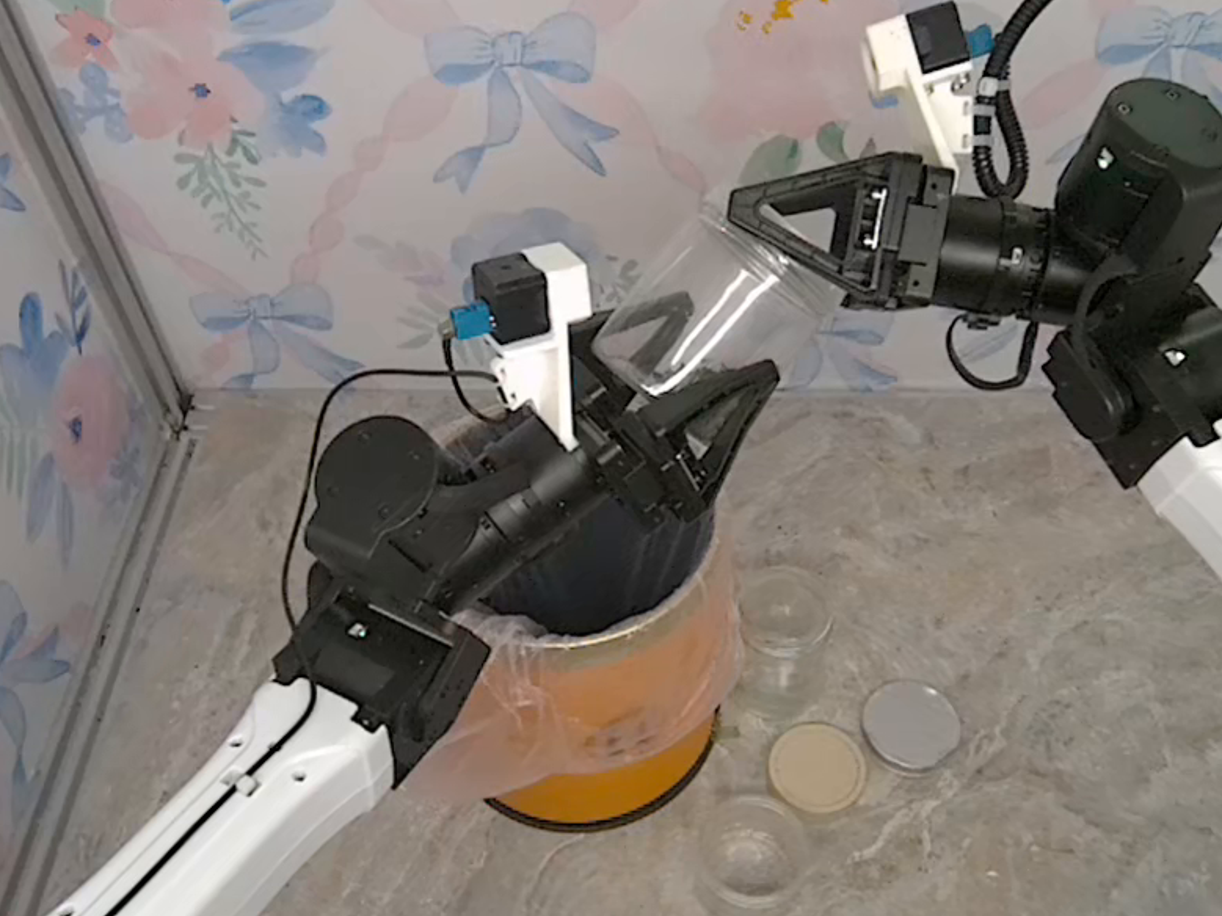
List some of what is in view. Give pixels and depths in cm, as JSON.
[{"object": "grey metal jar lid", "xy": [904, 725], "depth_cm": 99.2}, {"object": "beige jar lid", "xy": [813, 767], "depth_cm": 95.8}, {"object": "glass jar with tea leaves", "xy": [783, 612], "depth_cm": 93.7}, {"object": "orange trash bin", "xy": [625, 728], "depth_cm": 82.2}]
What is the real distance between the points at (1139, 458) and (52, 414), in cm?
93.4
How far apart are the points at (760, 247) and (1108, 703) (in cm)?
63.0
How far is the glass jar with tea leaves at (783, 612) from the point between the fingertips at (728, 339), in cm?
37.2
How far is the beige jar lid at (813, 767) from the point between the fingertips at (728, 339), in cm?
46.5
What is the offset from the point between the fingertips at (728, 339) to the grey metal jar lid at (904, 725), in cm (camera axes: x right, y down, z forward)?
16.9, 26.8, 38.2
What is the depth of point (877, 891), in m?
0.907
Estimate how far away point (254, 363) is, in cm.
124.0
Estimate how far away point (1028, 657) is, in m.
1.044
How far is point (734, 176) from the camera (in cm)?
106.8
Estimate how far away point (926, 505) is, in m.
1.157
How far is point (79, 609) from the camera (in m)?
1.099
